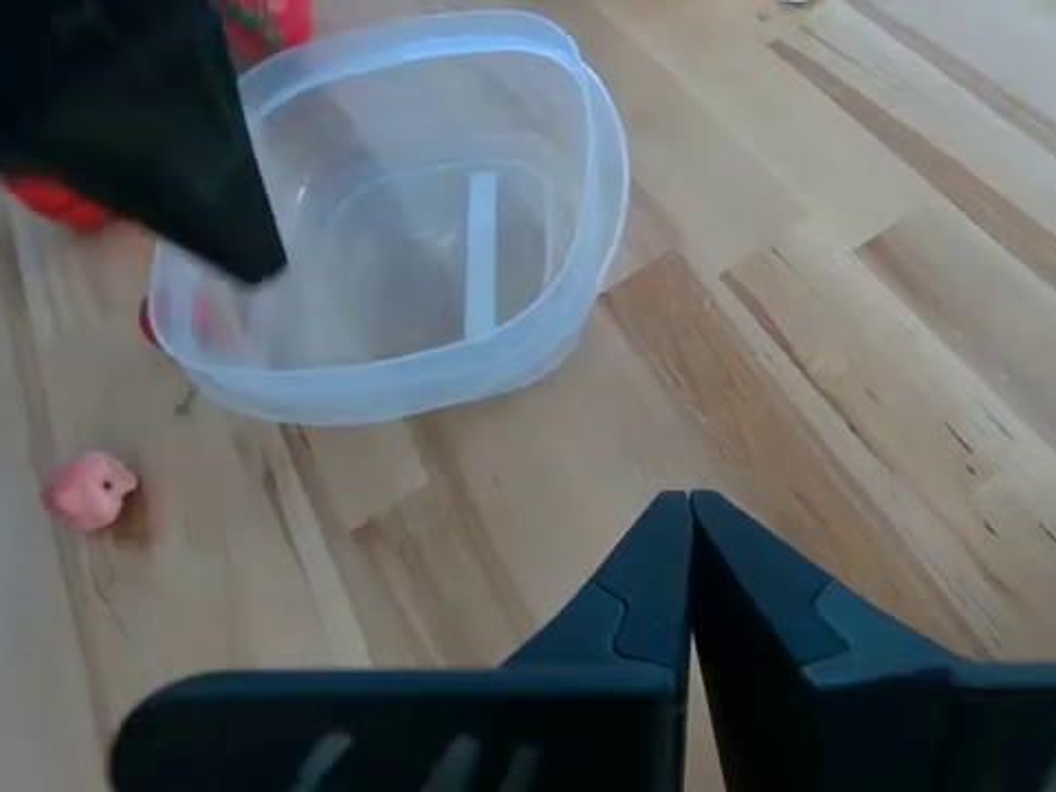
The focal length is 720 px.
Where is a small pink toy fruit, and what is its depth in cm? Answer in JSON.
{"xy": [82, 496], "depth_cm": 26.3}
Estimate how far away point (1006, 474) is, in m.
0.23
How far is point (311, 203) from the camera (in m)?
0.33
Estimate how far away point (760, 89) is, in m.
0.32
